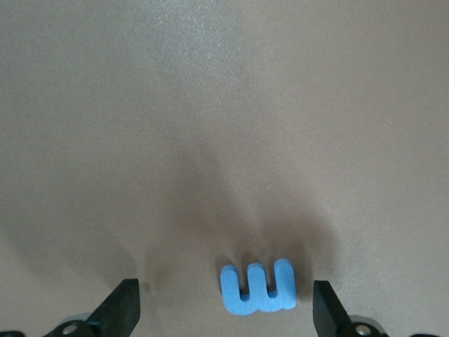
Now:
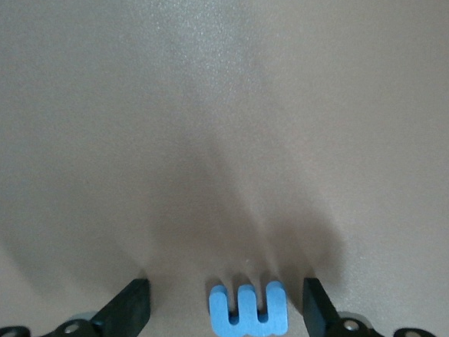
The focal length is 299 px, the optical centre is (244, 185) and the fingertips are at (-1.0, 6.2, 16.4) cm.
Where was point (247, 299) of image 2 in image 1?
[256, 277]
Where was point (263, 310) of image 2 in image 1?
[272, 286]
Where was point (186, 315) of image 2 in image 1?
[199, 294]
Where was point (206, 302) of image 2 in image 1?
[217, 281]
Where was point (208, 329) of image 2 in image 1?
[220, 308]
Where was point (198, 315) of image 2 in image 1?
[210, 294]
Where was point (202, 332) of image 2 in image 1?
[215, 311]
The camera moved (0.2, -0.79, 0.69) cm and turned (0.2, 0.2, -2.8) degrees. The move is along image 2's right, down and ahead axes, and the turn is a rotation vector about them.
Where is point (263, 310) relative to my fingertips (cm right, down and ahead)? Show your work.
Match in image 1: (272, 286)
Lens distortion: small
With the camera's turn undone = (272, 286) rotated by (-0.2, -0.2, 2.8) degrees = (266, 288)
Parallax in y = 288 - 310 = -22 px
Pixels from centre = 288 - 185 = 103 px
Depth = (focal length * move down - pixels from centre * move ahead) / parallax = (299 * (-0.79) - 103 * 0.69) / (-22) = (-236.21 - 71.07) / (-22) = -307.28 / (-22) = 14.0 cm
Right of the camera = (x - centre x) * depth / focal length = (263 - 244) * 14.0 / 299 = 0.9 cm
Down from the camera = (y - centre y) * depth / focal length = (310 - 185) * 14.0 / 299 = 5.9 cm
From the fingertips = (right, down, depth) - fingertips = (0.9, 5.9, 14.0) - (-1.0, 6.2, 16.4) = (1.9, -0.3, -2.4) cm
Between the fingers? yes
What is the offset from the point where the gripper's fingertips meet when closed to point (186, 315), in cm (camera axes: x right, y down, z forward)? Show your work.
Match in image 1: (199, 294)
Lens distortion: small
With the camera's turn undone = (199, 294) rotated by (-0.2, -0.2, 2.8) degrees = (193, 293)
Parallax in y = 293 - 315 = -22 px
Pixels from centre = 293 - 185 = 108 px
Depth = (focal length * move down - pixels from centre * move ahead) / parallax = (299 * (-0.79) - 108 * 0.69) / (-22) = (-236.21 - 74.52) / (-22) = -310.73 / (-22) = 14.1 cm
Right of the camera = (x - centre x) * depth / focal length = (186 - 244) * 14.1 / 299 = -2.7 cm
Down from the camera = (y - centre y) * depth / focal length = (315 - 185) * 14.1 / 299 = 6.1 cm
From the fingertips = (right, down, depth) - fingertips = (-2.7, 6.1, 14.1) - (-1.0, 6.2, 16.4) = (-1.7, -0.1, -2.3) cm
Between the fingers? yes
